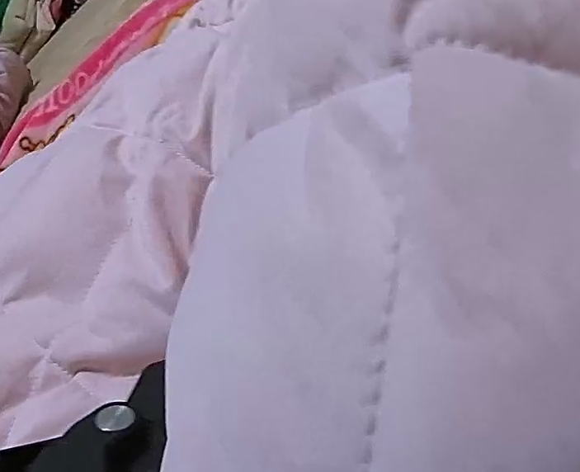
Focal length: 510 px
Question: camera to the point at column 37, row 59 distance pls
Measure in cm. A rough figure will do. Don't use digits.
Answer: one hundred sixty-two centimetres

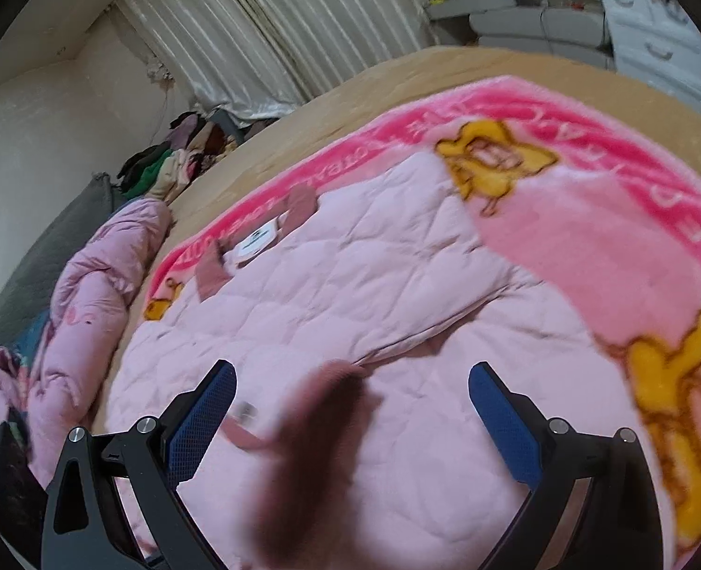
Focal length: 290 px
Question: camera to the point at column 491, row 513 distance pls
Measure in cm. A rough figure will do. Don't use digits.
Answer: ten centimetres

